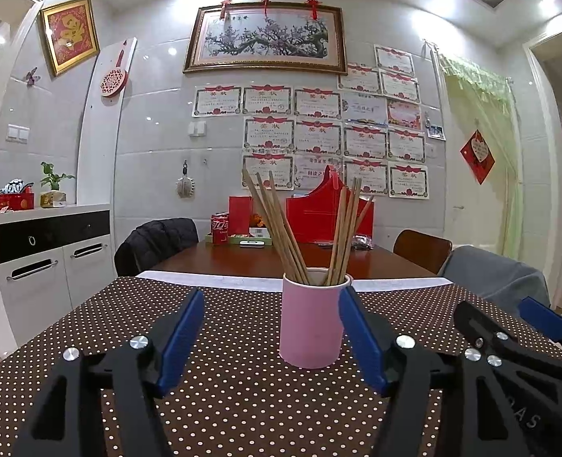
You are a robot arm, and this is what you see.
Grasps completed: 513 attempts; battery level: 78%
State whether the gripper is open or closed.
The gripper is open, with its two blue-tipped fingers spread apart.
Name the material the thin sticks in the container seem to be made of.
Wood or bamboo.
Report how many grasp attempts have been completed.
513 grasp attempts have been completed.
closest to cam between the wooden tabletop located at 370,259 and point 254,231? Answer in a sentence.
The wooden tabletop located at 370,259 is the nearer one.
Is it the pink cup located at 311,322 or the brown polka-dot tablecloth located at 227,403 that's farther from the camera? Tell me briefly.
Probably the pink cup.
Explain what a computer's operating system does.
An operating system manages the computer's hardware and lets other programs run on it.
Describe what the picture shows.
A gripper faces a pink container of thin sticks on a polka-dot tablecloth, in a room with a wooden table, chairs and certificates on the wall.
